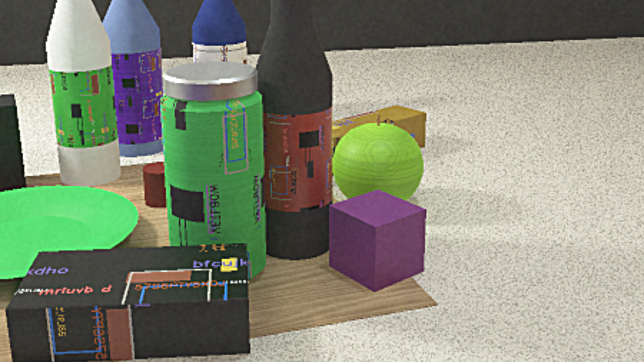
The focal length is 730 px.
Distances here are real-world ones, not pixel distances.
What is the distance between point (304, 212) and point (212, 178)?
9.2 cm

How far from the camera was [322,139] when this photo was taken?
0.538 m

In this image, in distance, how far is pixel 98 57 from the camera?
26.33 inches

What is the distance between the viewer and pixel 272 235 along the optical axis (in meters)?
0.560

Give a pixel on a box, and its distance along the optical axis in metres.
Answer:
(132, 305), 0.426 metres

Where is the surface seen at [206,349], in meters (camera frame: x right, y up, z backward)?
(-0.070, -0.101, -0.442)

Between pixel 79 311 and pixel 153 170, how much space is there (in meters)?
0.240

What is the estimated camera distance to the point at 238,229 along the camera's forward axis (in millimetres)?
503

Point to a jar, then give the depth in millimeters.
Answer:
(215,158), 479 millimeters

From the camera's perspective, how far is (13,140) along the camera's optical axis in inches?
26.34

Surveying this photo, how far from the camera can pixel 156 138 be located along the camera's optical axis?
0.795m

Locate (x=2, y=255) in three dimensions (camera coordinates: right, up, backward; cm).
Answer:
(-24.9, -5.8, -55.6)

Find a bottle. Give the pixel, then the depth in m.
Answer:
(135, 69), 0.755 m

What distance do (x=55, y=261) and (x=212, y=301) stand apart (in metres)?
0.120

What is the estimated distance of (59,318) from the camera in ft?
1.391

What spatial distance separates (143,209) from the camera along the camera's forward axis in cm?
65.1
